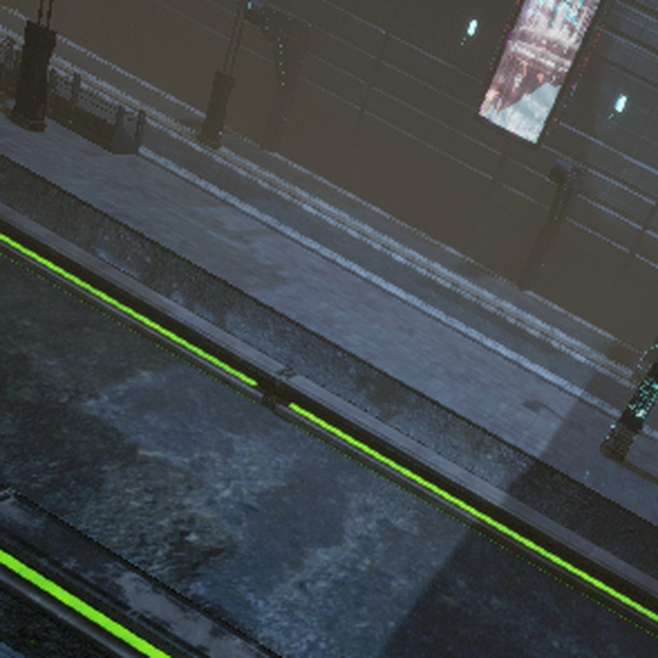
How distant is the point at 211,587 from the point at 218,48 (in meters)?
27.7

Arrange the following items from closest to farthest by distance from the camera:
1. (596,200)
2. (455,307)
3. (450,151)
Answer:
(455,307), (596,200), (450,151)

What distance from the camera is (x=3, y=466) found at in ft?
35.7

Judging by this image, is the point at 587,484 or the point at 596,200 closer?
the point at 587,484

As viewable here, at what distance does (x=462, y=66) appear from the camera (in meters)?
28.9

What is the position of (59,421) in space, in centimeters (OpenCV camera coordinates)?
(-409, 158, 1226)

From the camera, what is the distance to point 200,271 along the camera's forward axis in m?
17.5

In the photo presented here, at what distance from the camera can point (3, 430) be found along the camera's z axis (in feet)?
38.1

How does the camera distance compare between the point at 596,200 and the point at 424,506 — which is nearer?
the point at 424,506

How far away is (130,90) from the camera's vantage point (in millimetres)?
32337

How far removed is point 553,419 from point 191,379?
8311mm

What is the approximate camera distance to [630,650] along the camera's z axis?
1104 centimetres

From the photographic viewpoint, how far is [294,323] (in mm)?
16615

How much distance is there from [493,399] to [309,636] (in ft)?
28.4

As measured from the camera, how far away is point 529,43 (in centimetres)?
2739

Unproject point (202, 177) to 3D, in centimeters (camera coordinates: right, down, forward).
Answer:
(-356, -434, 2459)

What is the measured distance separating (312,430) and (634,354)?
16432 millimetres

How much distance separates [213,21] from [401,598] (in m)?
28.1

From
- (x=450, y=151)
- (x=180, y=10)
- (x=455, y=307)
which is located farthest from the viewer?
(x=180, y=10)

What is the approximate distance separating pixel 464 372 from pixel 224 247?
6.70 metres

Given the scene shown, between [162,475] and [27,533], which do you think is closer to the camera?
[27,533]

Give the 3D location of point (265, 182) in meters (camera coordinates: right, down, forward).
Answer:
(-1.90, -4.82, 27.47)

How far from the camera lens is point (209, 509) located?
1131 cm
